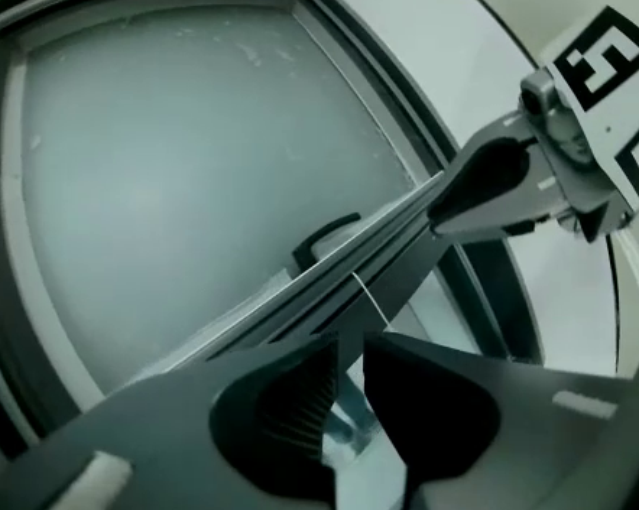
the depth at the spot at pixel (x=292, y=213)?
It's roughly 36 centimeters from the lens.
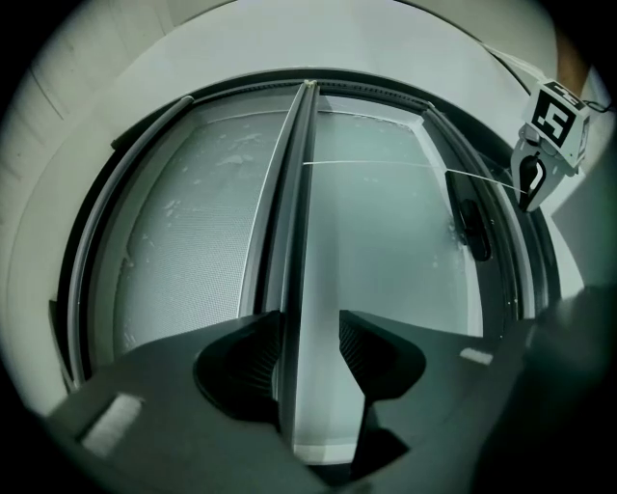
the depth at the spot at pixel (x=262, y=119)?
It's roughly 34 centimeters from the lens.
